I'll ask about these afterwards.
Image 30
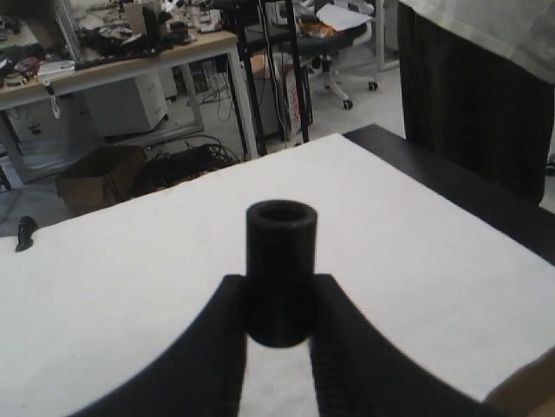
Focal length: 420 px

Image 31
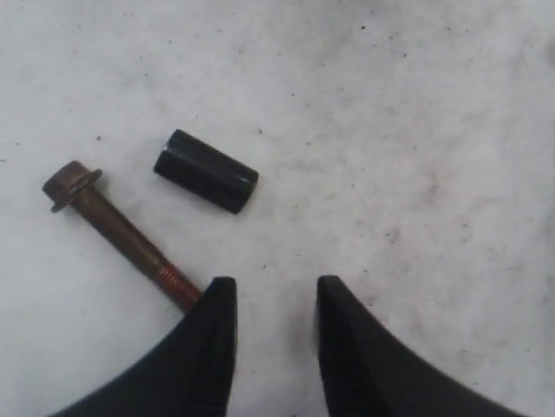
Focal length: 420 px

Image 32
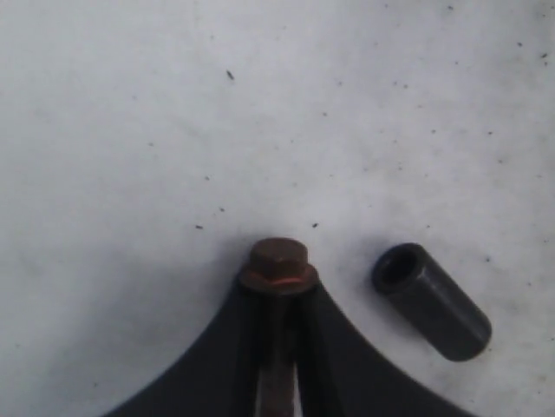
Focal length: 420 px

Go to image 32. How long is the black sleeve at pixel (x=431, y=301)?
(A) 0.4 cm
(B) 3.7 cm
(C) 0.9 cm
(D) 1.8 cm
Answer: B
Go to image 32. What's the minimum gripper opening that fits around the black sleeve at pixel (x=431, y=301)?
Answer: 1.7 cm
